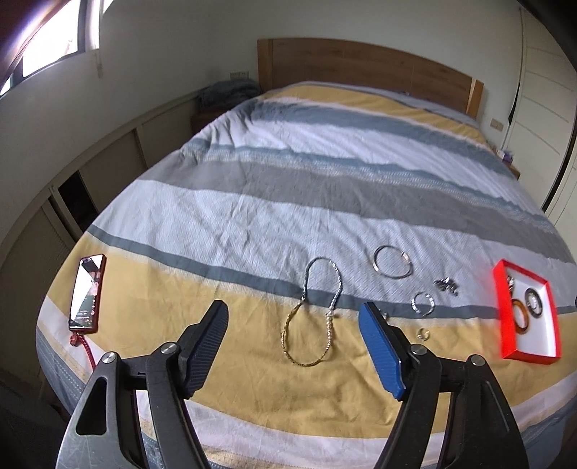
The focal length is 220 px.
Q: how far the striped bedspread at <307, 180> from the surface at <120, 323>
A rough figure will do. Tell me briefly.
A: Estimated: 47 cm.
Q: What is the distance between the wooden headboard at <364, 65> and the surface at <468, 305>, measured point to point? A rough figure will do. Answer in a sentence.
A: They're about 170 cm apart.
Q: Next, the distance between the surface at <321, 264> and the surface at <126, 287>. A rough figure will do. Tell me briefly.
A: approx 32 cm
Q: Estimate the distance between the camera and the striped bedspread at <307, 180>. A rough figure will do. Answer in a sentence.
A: The depth is 50 cm.
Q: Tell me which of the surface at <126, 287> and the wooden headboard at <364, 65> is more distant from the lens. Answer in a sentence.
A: That's the wooden headboard at <364, 65>.
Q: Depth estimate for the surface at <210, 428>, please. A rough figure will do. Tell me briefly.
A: Somewhere near 17 cm.
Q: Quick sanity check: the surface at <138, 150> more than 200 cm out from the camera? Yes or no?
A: no
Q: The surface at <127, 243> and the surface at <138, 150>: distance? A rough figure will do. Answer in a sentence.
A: The distance is about 107 cm.
